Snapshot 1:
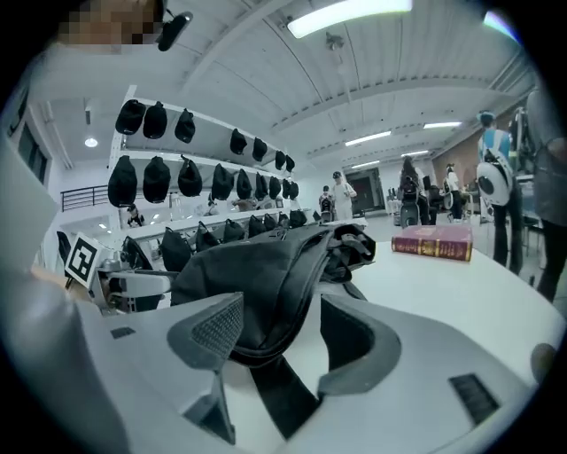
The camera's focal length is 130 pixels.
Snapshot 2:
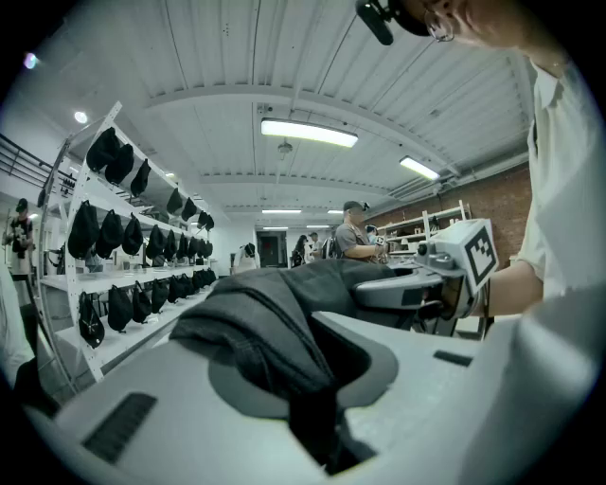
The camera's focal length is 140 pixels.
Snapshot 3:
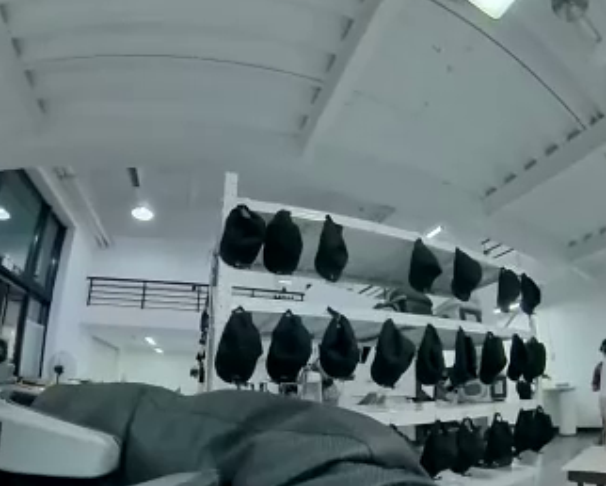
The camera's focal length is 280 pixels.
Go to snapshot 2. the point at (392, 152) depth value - 220 cm
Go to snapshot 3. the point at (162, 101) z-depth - 177 cm
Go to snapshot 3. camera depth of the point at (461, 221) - 307 cm
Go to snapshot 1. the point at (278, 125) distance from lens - 243 cm
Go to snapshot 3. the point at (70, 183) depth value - 444 cm
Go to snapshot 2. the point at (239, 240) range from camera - 475 cm
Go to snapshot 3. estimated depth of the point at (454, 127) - 213 cm
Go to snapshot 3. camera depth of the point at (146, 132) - 194 cm
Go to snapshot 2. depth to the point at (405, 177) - 300 cm
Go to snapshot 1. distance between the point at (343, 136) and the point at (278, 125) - 203 cm
